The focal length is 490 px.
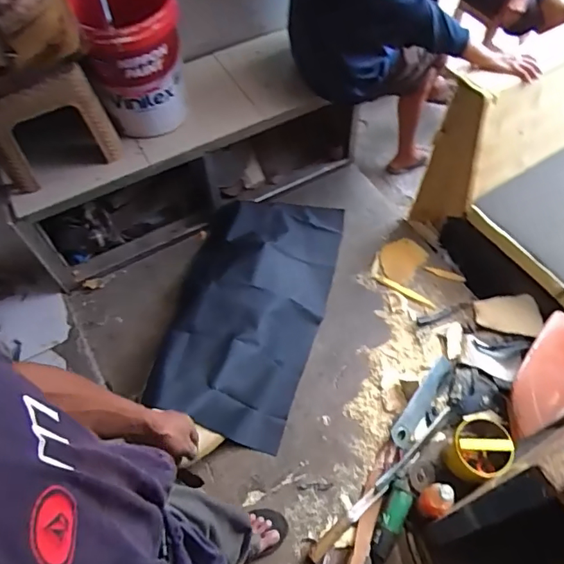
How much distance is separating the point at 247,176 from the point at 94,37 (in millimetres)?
733

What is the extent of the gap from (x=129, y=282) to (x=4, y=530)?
1.492 meters

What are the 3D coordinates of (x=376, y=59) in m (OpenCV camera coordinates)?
(0.280, -0.659, 1.428)

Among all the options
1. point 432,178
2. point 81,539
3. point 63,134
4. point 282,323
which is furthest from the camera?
point 432,178

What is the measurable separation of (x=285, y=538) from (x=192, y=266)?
0.852 meters

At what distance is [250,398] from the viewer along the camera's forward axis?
4.699 ft

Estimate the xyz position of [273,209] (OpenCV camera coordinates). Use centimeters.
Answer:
(-3.1, -26.2, 177.1)

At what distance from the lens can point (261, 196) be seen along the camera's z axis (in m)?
1.788

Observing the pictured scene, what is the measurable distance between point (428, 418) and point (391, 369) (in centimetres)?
18.1

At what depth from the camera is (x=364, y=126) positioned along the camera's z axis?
7.214 ft

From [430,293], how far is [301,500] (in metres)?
0.788

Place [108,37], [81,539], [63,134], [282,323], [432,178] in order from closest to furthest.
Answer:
[81,539] → [108,37] → [63,134] → [282,323] → [432,178]

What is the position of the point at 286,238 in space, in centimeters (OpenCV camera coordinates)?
(1.7, -15.5, 173.4)

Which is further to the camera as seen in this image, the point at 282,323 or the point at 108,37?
the point at 282,323

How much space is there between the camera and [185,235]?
1.726 m

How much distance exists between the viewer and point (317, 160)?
6.073 ft

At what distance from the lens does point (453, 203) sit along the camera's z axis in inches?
65.89

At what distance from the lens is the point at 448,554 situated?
125.4 centimetres

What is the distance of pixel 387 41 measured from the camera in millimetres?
1361

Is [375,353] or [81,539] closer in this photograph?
[81,539]

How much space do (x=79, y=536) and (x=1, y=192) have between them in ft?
4.270

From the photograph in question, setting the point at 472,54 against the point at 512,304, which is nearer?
the point at 472,54

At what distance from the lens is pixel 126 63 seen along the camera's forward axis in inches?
48.52
